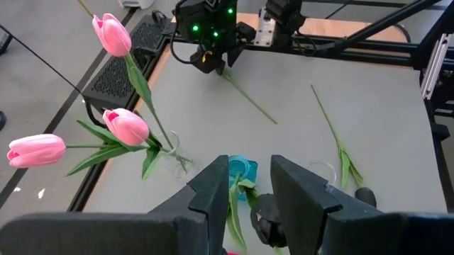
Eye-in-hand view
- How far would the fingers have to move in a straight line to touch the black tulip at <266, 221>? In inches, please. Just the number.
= 2.7
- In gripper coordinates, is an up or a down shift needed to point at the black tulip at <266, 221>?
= down
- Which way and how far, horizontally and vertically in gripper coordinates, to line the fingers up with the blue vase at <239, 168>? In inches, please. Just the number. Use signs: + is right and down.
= [0.3, 5.3]
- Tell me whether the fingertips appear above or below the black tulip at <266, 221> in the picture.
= above
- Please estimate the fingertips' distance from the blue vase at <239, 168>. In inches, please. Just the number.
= 10.9
